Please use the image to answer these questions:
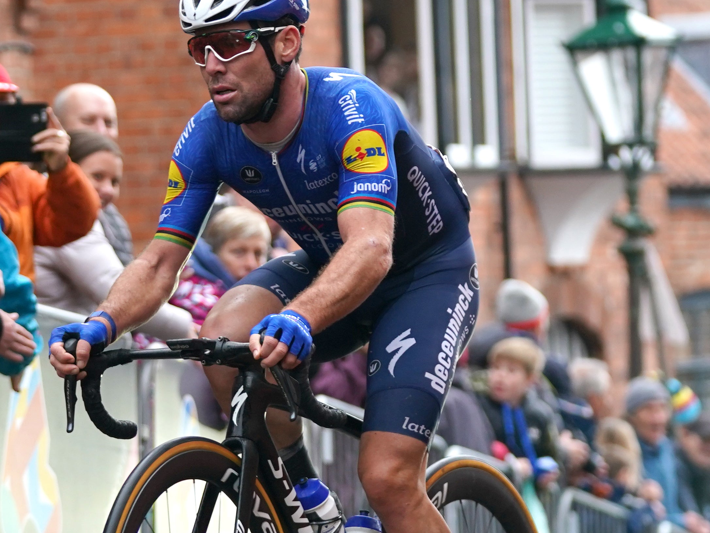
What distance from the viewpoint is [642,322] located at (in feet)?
84.4

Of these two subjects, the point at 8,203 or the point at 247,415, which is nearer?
the point at 247,415

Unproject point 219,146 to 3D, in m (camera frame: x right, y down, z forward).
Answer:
(-0.34, -0.30, 5.90)

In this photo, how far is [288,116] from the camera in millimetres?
5783

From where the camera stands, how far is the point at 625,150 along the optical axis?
2076cm

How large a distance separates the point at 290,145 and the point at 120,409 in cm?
327

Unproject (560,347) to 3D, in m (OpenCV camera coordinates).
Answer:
(2.61, 1.03, 30.25)

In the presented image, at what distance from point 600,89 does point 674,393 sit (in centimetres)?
251

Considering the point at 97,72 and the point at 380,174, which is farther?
the point at 97,72

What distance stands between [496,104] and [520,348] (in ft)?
44.4

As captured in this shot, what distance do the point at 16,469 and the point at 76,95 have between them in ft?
6.92

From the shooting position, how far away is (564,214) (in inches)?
1075

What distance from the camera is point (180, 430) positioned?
935cm

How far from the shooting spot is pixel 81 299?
902 centimetres

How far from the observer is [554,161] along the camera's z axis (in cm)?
2704

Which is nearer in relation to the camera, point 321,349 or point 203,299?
point 321,349

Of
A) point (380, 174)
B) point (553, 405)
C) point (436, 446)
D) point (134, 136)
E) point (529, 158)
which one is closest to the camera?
point (380, 174)

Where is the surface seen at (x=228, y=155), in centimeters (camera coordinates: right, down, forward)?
(-31, -27, 589)

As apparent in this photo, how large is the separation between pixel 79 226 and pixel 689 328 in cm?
3263

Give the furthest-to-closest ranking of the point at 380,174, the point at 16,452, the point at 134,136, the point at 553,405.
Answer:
the point at 134,136 → the point at 553,405 → the point at 16,452 → the point at 380,174

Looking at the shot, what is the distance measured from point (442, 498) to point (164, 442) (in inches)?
42.6

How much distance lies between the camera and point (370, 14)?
23.6m

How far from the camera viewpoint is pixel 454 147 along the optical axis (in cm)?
2470
